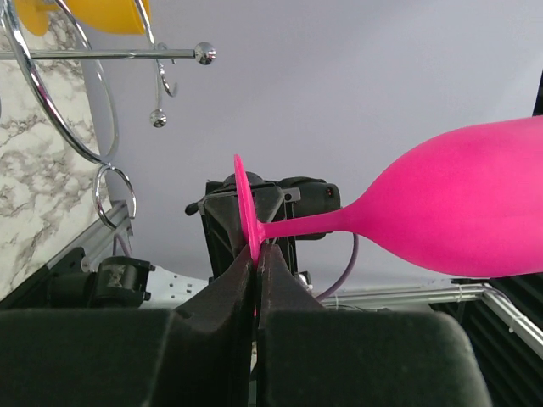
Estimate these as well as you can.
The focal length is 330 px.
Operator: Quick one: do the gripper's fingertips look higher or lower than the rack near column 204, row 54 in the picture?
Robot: lower
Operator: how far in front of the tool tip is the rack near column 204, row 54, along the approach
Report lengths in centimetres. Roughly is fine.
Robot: 12
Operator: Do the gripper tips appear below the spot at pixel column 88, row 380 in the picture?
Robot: no
